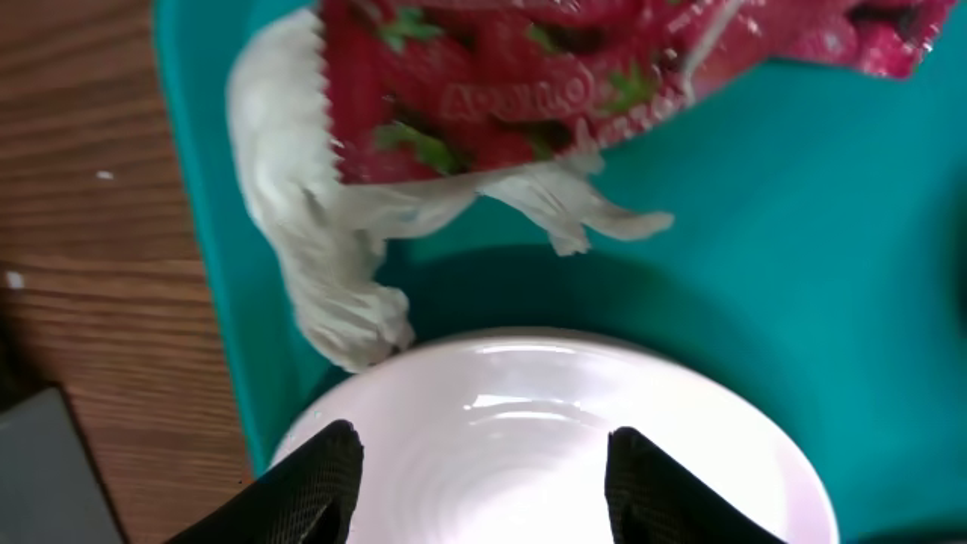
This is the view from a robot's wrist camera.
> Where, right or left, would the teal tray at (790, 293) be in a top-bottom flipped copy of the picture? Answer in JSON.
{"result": "right"}
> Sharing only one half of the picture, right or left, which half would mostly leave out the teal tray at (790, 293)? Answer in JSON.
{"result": "left"}
